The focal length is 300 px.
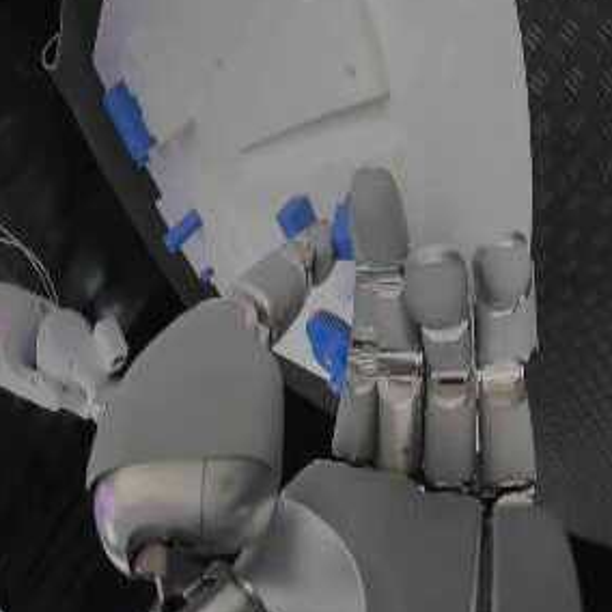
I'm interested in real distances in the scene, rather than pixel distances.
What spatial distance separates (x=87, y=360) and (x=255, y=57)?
1.186 feet

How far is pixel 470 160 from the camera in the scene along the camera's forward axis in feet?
0.315

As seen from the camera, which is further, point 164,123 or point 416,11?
point 164,123

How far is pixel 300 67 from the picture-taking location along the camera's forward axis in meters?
0.109

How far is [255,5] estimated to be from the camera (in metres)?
0.101

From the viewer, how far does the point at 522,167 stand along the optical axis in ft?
0.275

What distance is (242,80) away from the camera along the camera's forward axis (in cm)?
13.3

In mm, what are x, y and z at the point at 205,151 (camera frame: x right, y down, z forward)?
(-79, -96, 208)

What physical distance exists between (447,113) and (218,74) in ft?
0.405

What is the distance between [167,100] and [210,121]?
0.150 ft

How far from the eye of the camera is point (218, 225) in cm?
26.0

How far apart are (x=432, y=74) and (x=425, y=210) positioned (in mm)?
49

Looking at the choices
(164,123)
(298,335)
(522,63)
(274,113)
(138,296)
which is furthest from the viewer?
(138,296)

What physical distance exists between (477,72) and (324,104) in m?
0.063

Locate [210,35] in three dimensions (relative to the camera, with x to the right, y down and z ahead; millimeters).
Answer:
(-54, -116, 127)

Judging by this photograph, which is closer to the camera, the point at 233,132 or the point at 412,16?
the point at 412,16

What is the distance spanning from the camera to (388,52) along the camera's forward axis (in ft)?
0.300

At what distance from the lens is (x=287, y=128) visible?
0.439 feet

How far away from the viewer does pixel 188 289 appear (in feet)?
1.915

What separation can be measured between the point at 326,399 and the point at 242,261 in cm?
21.0

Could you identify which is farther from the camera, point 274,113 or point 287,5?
point 274,113

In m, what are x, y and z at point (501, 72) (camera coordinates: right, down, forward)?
(0.065, -0.063, 0.071)

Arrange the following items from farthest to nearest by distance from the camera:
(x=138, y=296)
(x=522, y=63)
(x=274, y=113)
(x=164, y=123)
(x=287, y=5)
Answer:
(x=138, y=296), (x=164, y=123), (x=274, y=113), (x=287, y=5), (x=522, y=63)
